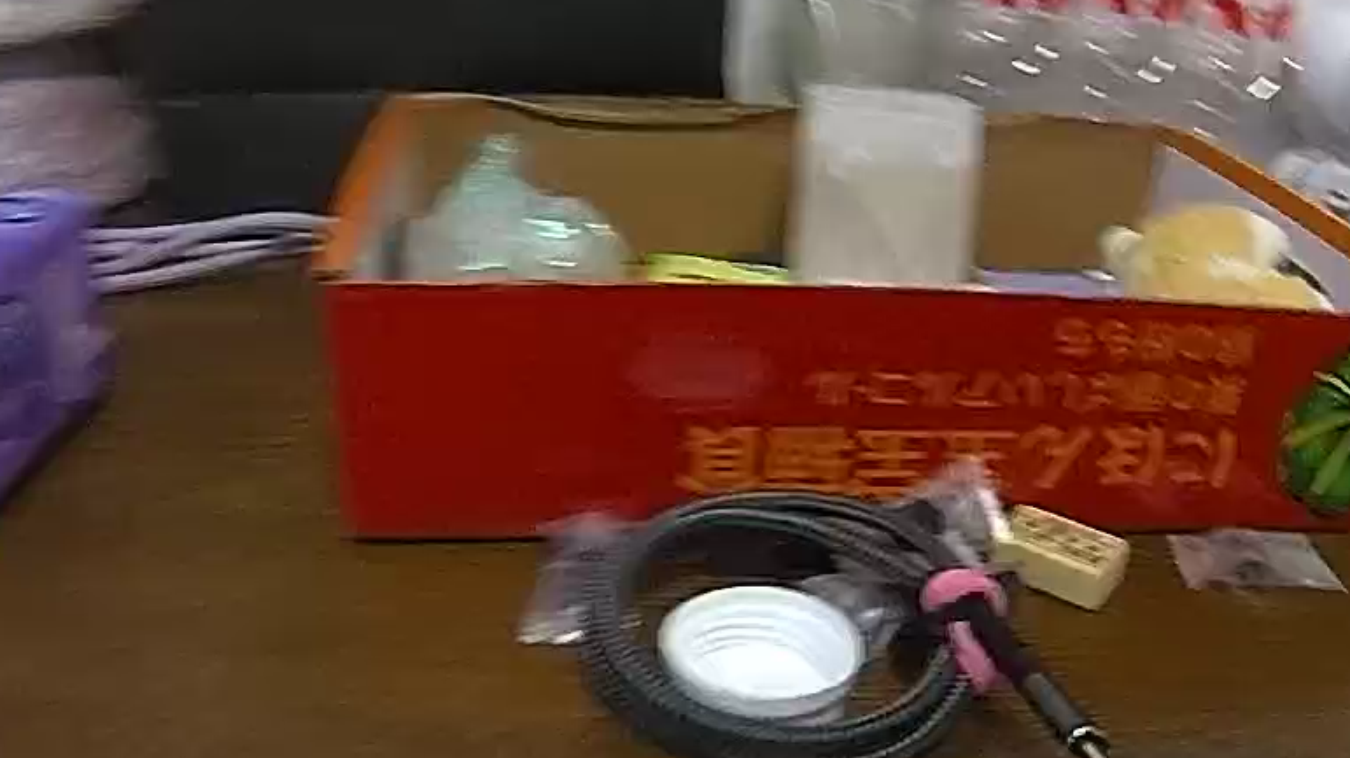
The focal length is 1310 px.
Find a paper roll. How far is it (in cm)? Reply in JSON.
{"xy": [885, 188], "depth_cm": 44.0}
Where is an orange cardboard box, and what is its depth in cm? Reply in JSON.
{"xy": [899, 424], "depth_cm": 31.5}
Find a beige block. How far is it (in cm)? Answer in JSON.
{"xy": [1065, 555], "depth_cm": 31.0}
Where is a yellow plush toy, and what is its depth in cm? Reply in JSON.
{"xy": [1214, 258], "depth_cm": 35.3}
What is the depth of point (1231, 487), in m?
0.329
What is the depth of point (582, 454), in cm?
31.8
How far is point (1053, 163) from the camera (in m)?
0.504
